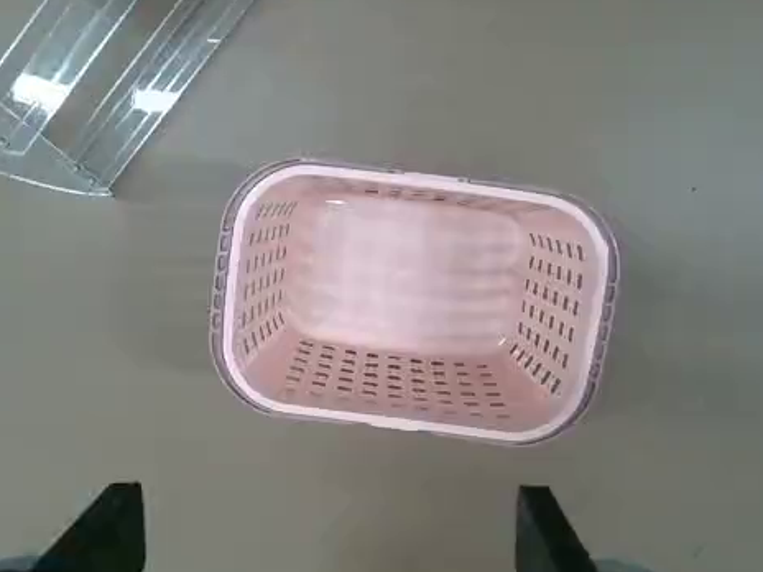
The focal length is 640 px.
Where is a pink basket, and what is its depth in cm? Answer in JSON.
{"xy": [258, 281], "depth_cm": 54.4}
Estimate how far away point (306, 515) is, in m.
0.697
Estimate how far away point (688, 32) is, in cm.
61.3
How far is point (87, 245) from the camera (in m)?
0.653
